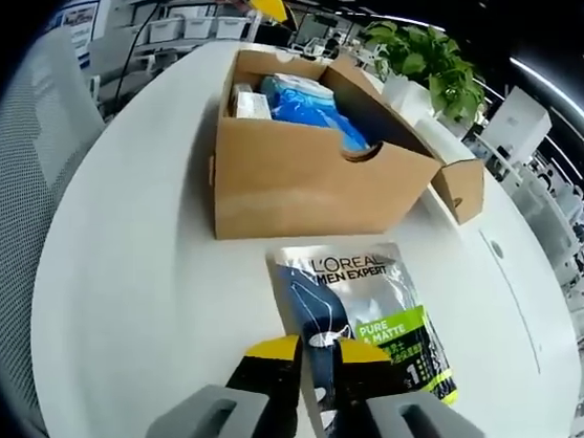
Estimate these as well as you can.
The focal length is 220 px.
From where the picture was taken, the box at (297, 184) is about 126 millimeters away.
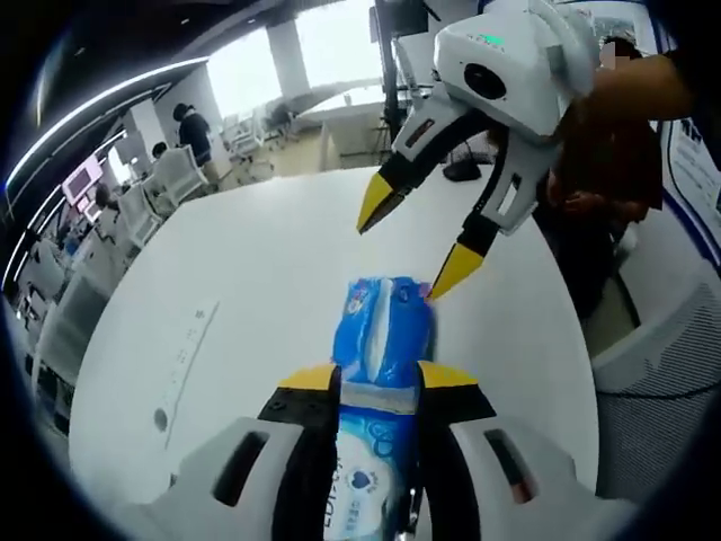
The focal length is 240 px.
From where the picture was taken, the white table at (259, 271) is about 391 millimeters away.
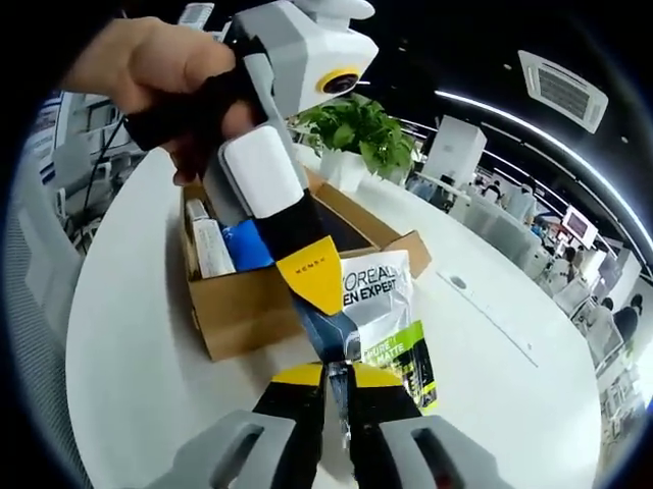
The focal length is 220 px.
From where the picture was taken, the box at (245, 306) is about 128 millimeters away.
